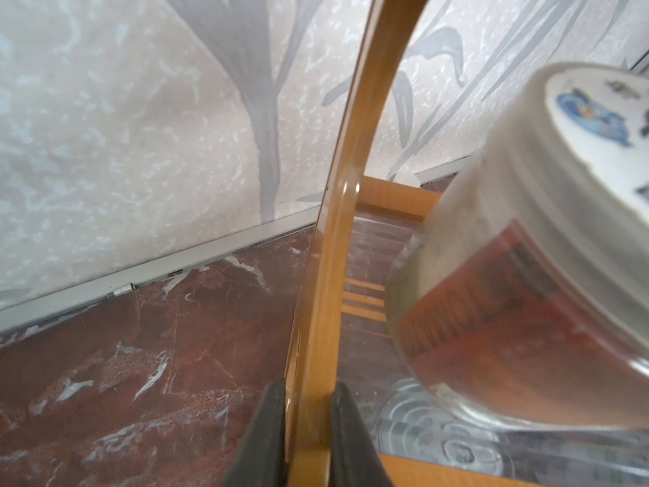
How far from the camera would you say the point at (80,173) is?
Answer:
~19.1 centimetres.
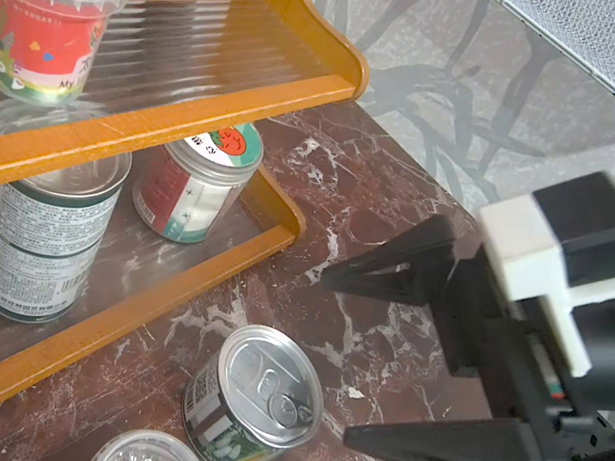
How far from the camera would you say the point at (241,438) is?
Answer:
~28.6 centimetres.
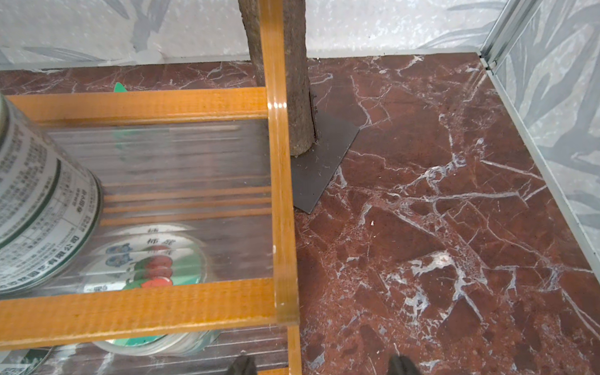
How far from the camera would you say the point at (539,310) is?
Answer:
~27.5 centimetres.
